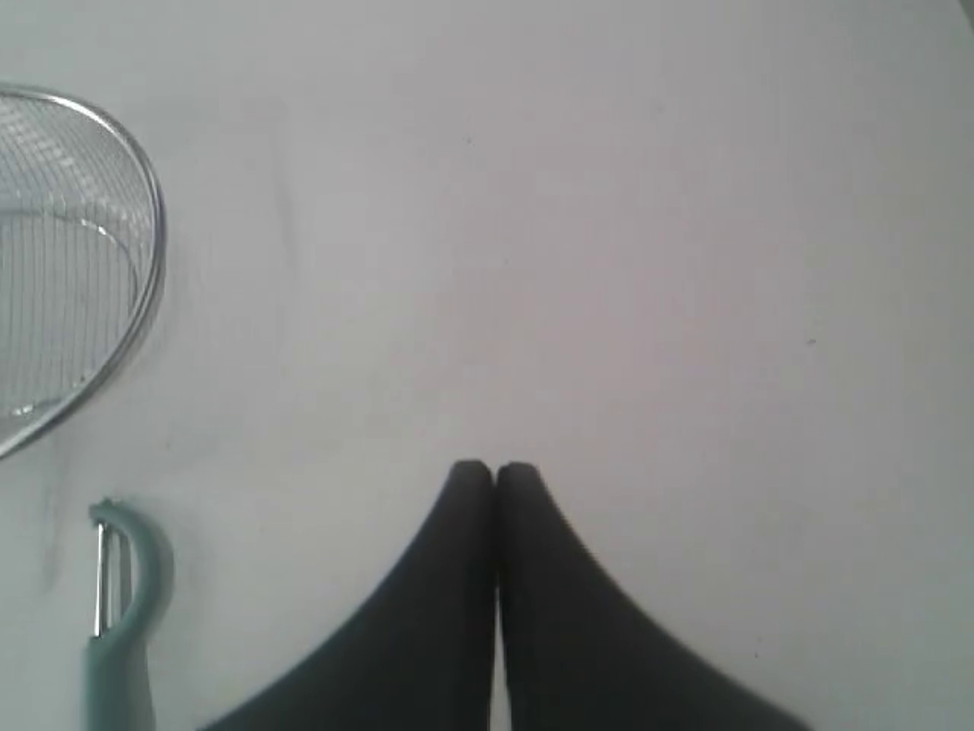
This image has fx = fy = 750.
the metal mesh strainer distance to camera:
42.2 centimeters
